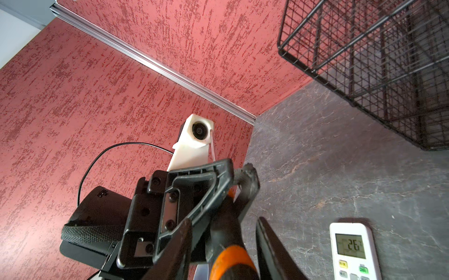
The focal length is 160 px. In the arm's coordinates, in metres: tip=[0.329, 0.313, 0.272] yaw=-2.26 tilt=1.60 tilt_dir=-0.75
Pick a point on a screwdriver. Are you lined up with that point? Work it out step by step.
Screwdriver: at (231, 257)
Spot straight below the gripper: (220, 226)
Gap right in the image ≈ 0.004 m
Gap up in the image ≈ -0.019 m
Image right, in the arm's axes = (cos(yaw), sin(yaw)) = (cos(-2.26), sin(-2.26)) = (-0.636, -0.772)
Image up, in the arm's axes = (-sin(yaw), cos(yaw)) = (0.772, -0.636)
Move = gap right × image right + gap up × image up = 0.004 × (-0.636, -0.772) + (-0.019) × (0.772, -0.636) = (-0.017, 0.009) m
New position = tip + move = (0.329, 0.313) + (-0.017, 0.009) = (0.312, 0.322) m
Length of the move = √((-0.017)² + 0.009²) = 0.019 m
Lined up (within 0.02 m)? 0.019 < 0.02, so yes
